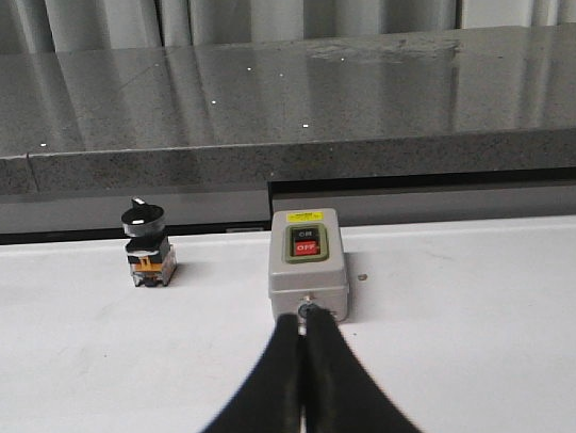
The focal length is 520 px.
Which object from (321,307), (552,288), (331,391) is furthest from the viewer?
(552,288)

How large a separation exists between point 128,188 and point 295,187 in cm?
16.3

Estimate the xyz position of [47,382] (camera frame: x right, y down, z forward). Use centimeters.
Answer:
(-16.5, 11.3, 37.0)

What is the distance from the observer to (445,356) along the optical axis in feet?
1.174

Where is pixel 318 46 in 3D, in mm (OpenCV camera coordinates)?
(56, -305, 937)

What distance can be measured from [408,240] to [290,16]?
27.25 inches

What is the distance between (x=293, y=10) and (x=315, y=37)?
0.242ft

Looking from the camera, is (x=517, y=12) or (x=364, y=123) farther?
(x=517, y=12)

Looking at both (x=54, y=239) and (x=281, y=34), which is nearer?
(x=54, y=239)

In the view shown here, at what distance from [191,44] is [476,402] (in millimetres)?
910

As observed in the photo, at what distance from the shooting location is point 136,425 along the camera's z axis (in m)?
0.330

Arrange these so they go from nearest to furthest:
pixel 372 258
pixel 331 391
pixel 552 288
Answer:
pixel 331 391 < pixel 552 288 < pixel 372 258

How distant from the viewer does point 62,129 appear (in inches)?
22.48

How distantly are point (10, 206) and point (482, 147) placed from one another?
0.462 metres

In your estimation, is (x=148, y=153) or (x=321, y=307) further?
(x=148, y=153)

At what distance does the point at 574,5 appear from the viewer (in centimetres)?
99.2

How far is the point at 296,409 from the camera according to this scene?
0.252 ft

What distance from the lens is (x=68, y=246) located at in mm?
536

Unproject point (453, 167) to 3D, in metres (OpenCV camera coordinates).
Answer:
(0.155, -0.045, 0.488)

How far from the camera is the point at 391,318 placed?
15.66 inches

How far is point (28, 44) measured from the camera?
106.6 cm

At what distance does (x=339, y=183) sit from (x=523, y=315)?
0.213m

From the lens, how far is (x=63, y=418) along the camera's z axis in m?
0.340
